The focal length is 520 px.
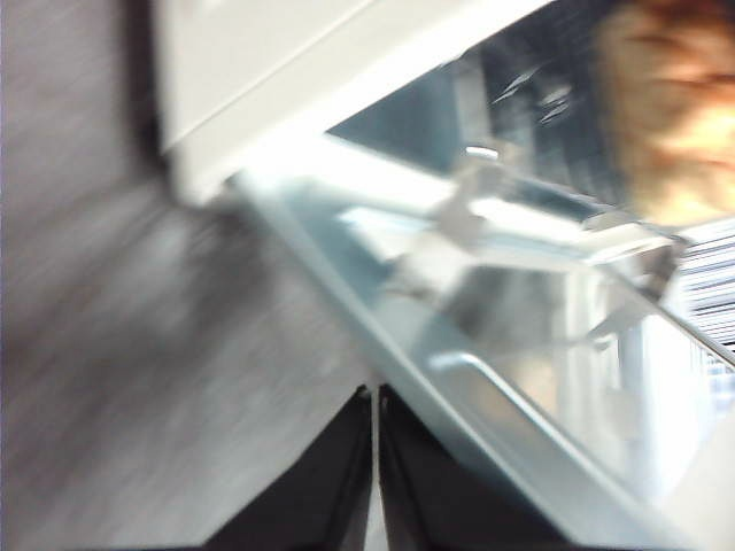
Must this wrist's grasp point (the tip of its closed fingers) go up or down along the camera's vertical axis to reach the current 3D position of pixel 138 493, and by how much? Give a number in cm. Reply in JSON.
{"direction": "down", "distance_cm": 3.3}

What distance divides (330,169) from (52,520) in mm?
127

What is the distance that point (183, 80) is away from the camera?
0.130 m

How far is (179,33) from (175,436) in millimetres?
111

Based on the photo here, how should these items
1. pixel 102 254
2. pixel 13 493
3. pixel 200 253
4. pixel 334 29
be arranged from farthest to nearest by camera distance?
pixel 200 253, pixel 102 254, pixel 13 493, pixel 334 29

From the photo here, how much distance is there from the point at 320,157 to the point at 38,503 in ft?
0.411

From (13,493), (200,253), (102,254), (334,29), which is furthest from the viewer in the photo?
(200,253)

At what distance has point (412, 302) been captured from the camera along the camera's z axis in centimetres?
18.0

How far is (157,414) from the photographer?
153 mm

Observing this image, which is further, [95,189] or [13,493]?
[95,189]

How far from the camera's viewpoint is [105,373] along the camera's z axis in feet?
0.473

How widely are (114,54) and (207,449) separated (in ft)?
0.424

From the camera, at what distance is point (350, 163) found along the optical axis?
0.188 m

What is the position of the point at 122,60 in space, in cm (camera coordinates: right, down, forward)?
(-8.2, -7.0, 17.0)

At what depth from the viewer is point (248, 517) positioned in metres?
0.071

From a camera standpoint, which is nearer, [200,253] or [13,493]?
[13,493]

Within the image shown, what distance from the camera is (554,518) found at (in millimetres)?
77

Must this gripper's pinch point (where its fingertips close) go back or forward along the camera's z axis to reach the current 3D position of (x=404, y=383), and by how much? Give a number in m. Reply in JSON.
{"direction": "back", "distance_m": 0.028}

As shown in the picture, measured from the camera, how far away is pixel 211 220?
0.182 m

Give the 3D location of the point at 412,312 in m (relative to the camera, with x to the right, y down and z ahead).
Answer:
(0.012, 0.012, 0.169)

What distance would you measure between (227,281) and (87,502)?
7.7 centimetres

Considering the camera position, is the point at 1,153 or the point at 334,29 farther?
the point at 1,153

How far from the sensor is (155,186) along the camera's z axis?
16.9 centimetres

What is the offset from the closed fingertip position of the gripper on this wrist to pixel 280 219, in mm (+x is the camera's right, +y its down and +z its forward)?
(-26, -42, 11)

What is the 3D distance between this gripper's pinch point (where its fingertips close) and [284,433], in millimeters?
68

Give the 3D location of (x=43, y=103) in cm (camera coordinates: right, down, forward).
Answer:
(-9.4, -4.9, 14.8)
